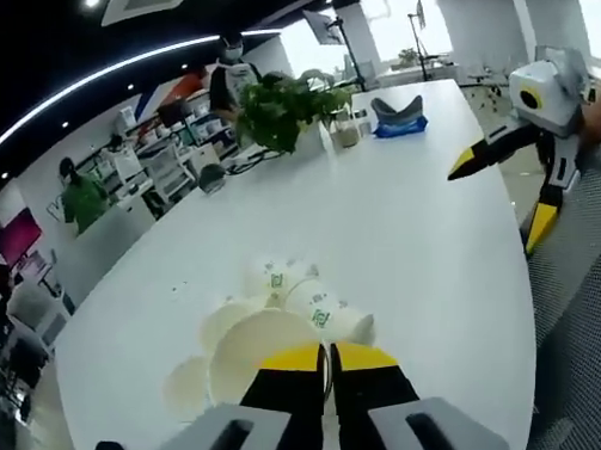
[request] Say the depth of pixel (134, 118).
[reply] about 4.09 m
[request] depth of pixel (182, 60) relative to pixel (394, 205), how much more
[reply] about 3.93 m
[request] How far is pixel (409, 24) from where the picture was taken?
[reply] about 3.55 m
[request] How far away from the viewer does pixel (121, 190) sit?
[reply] about 3.71 m
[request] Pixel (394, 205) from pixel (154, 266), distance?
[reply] about 0.65 m
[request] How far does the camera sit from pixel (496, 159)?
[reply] about 0.23 m
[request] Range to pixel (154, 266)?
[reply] about 0.64 m
